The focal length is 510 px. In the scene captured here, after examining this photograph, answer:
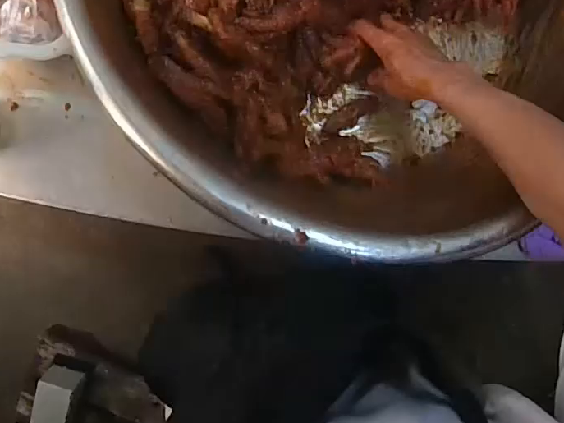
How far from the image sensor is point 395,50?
1.727 feet

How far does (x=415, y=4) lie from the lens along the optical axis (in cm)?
63.6

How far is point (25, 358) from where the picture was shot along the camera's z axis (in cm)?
134.0

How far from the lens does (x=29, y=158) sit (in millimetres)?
613

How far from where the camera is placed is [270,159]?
1.812 feet

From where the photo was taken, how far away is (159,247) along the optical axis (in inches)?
55.73

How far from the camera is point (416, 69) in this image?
19.95 inches

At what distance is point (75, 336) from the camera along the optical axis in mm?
1257
